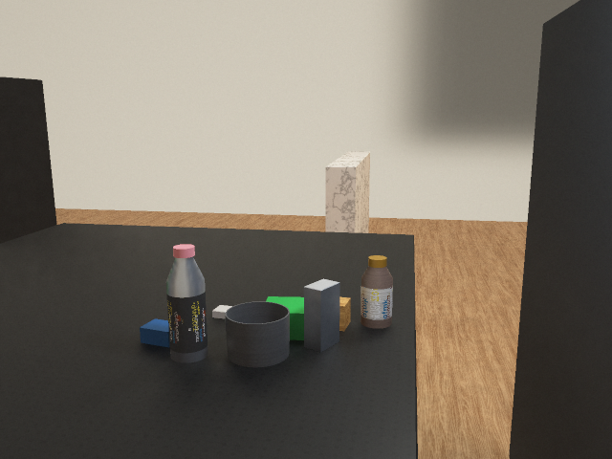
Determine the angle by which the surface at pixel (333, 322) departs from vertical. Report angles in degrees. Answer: 0°
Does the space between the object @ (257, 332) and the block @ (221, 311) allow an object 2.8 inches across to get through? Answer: yes
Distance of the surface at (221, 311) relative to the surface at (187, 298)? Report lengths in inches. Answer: 7.5 inches
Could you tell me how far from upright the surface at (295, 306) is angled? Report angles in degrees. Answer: 90°
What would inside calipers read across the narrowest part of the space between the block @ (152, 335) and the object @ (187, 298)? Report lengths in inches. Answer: 0.7 inches
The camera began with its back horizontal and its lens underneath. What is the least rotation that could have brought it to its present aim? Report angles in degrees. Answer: 78°
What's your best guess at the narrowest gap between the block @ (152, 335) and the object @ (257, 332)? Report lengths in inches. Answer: 3.6 inches
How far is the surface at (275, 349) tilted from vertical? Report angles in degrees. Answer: 2°
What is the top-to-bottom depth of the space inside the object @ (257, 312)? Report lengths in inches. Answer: 2.3 inches
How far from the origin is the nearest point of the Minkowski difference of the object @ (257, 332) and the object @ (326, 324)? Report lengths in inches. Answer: 0.9 inches
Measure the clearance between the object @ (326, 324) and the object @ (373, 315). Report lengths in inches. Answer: 3.0 inches
